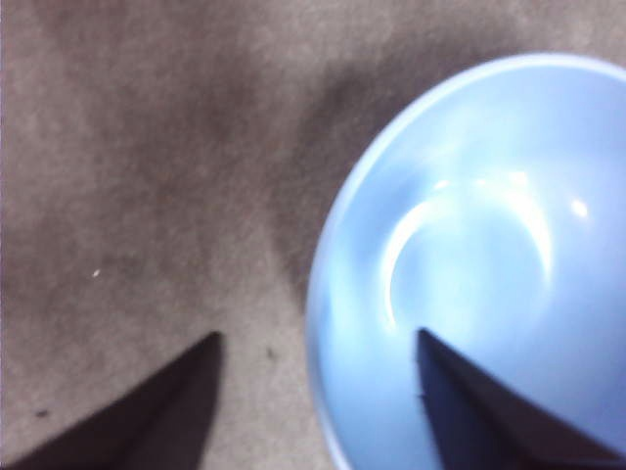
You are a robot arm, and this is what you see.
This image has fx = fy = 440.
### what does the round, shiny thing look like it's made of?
smooth plastic or glazed ceramic

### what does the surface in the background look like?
brownish and speckled, like stone

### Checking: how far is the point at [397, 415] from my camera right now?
13.9 cm

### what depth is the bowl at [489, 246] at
16.1 cm

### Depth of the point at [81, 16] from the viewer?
14.2 cm

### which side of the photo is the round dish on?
the right side

